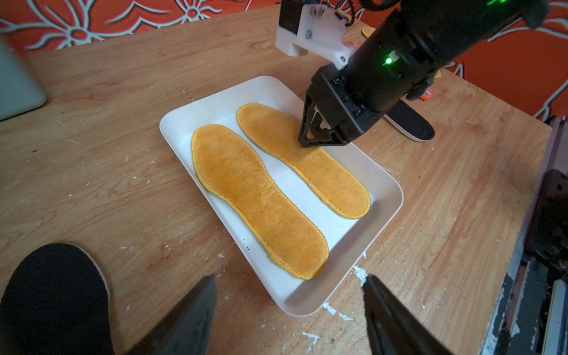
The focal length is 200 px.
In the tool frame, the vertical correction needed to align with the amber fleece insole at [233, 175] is 28 millimetres down.
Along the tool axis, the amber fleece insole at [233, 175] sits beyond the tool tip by 157 millimetres.
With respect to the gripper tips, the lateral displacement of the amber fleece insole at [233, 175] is 66 millimetres to the left.
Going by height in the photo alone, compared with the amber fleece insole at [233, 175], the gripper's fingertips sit lower.
